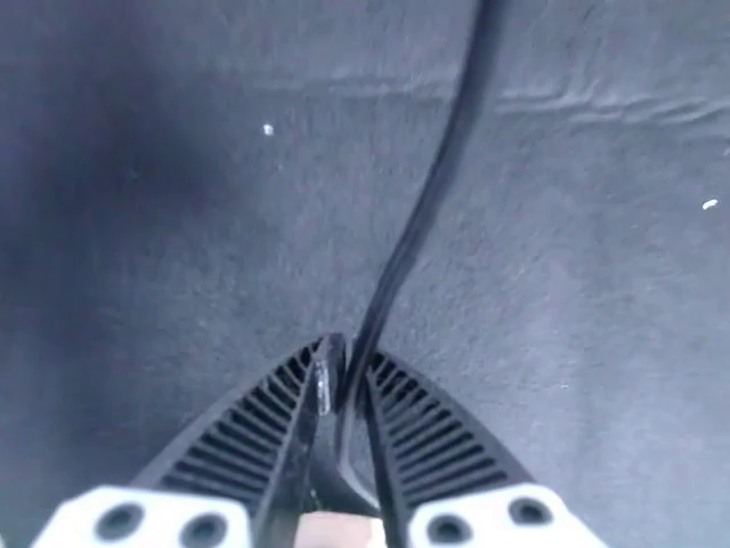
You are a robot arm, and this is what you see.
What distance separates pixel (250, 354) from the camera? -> 25.6 centimetres, roughly.
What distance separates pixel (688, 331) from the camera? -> 24.6 centimetres, roughly.
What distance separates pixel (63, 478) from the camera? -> 25.9 centimetres, roughly.
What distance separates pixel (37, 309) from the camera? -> 25.9 centimetres, roughly.
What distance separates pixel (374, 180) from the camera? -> 25.4 centimetres, roughly.
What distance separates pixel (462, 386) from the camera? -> 24.9 centimetres, roughly.
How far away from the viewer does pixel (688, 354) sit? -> 24.6 centimetres, roughly.
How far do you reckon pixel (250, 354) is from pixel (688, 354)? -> 21.0 centimetres or so.
